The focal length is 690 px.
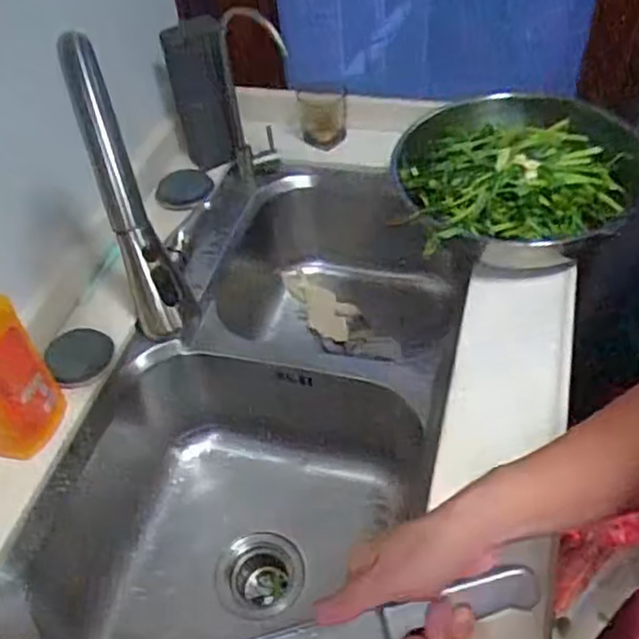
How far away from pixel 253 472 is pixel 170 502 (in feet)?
0.392

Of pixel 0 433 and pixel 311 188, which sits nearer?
pixel 0 433

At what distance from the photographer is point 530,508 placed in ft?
1.497

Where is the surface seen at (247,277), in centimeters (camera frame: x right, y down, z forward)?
(-12.0, -6.9, 114.9)

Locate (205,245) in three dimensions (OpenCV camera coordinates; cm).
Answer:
(-16.1, -10.5, 98.5)

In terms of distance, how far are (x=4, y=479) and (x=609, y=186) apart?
0.762 m

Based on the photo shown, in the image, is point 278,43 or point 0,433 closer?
point 0,433

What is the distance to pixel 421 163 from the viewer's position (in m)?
0.913

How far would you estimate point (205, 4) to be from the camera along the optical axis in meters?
0.946

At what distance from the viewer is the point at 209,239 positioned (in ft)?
3.243

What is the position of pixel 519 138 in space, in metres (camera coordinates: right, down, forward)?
(0.259, -0.235, 0.914)

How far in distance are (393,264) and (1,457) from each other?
0.655 meters

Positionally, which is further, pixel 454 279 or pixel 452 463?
pixel 454 279

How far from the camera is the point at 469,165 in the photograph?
0.864 metres

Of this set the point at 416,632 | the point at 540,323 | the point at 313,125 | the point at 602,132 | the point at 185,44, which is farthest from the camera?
the point at 313,125

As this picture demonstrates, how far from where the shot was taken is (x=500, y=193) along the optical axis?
0.808 metres

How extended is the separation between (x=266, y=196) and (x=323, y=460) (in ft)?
1.321

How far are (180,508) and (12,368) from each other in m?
0.340

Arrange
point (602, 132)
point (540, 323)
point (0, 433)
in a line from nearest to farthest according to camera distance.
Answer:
point (0, 433)
point (540, 323)
point (602, 132)

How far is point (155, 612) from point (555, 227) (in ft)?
2.193

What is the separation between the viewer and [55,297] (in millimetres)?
862

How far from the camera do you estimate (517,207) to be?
807mm

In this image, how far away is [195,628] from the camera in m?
0.838
